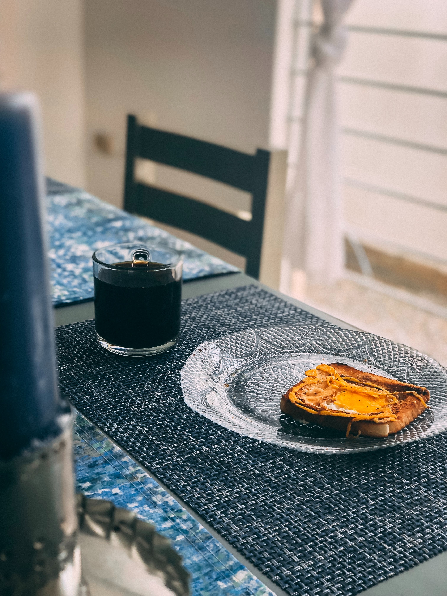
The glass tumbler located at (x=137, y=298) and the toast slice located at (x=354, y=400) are 24 centimeters apart.
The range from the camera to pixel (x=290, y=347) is 100 centimeters.
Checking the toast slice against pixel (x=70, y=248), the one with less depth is the toast slice.
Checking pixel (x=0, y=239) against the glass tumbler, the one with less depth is pixel (x=0, y=239).
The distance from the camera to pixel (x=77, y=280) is 116 centimeters.
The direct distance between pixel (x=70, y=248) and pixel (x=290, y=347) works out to 39 centimeters.
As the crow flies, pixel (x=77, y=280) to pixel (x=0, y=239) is 56 centimeters.
